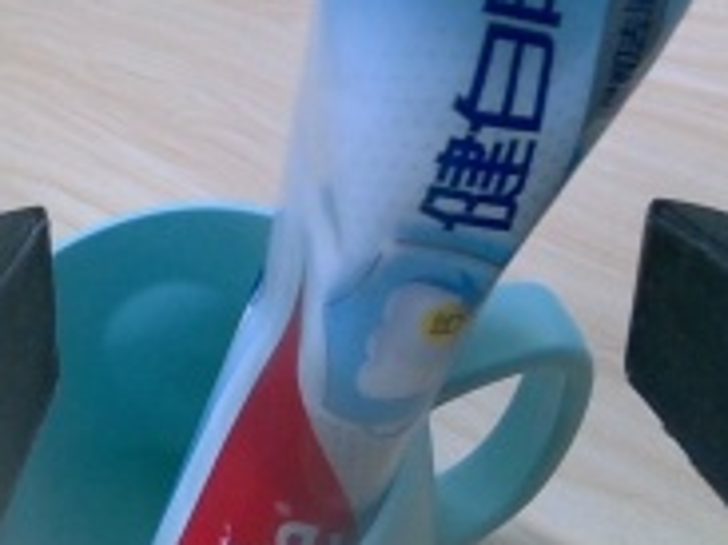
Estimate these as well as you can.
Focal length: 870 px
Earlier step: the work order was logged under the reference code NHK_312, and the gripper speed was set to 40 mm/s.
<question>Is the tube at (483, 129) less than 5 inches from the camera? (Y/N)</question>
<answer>Y</answer>
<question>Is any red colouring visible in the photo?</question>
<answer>Yes, there is a red area in the photo.</answer>
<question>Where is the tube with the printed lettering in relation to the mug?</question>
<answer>The tube is standing at an angle in the mug.</answer>
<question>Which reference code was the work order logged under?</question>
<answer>NHK_312.</answer>
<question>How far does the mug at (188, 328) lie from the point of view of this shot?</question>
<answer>Approx. 7.3 inches</answer>
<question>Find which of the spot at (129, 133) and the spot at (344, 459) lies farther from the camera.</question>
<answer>The spot at (129, 133)</answer>
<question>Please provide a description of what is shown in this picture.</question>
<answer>The picture shows a white, blue and red tube with dark blue Chinese characters leaning in a teal mug on a light wood-grain surface, with dark gripper jaws at both sides.</answer>
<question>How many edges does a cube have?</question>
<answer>A cube has twelve edges.</answer>
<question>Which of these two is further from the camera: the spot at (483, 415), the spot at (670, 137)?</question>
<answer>The spot at (670, 137)</answer>
